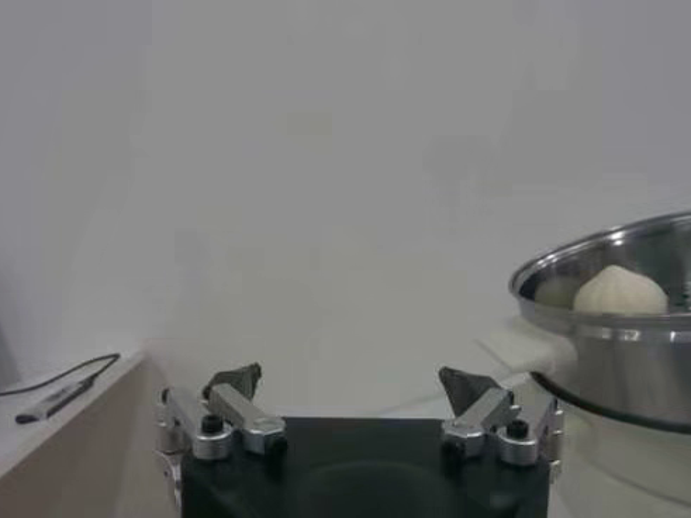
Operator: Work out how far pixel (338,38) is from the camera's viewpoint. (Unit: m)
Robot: Somewhere near 0.659m.
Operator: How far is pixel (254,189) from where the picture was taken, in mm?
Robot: The depth is 685mm.
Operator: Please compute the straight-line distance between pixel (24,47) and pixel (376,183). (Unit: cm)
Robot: Straight line: 55.7cm.
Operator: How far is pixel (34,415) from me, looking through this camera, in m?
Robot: 0.475m from the camera.
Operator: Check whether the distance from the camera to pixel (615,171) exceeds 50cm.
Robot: yep
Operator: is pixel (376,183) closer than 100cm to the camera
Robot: yep
